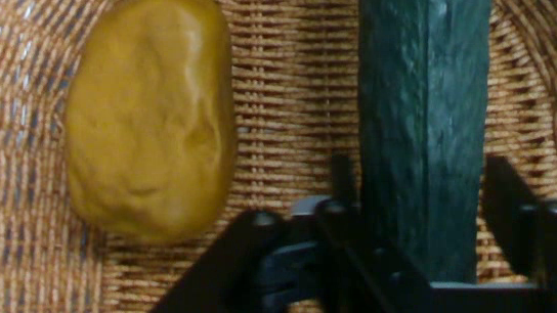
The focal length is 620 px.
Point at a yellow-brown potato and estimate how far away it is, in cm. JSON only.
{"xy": [151, 112], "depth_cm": 20.5}
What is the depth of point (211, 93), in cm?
21.0
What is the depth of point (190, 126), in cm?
20.4
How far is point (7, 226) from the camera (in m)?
0.23
